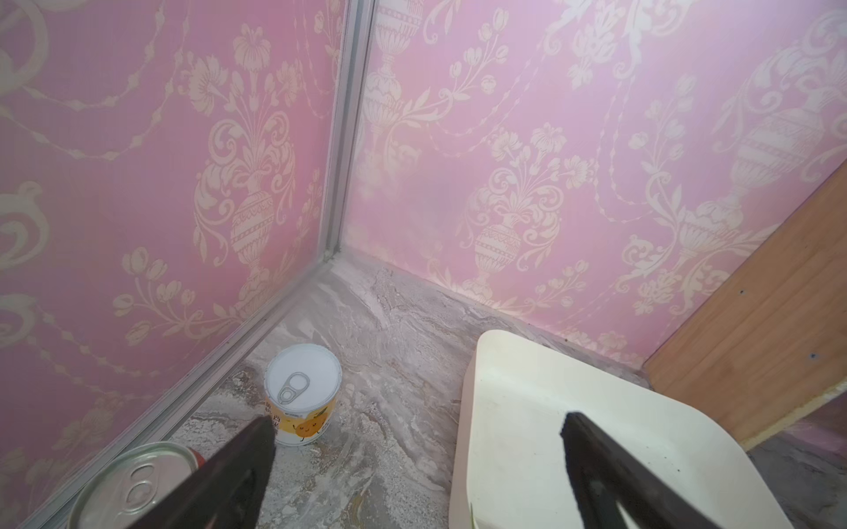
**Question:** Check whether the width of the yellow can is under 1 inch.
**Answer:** no

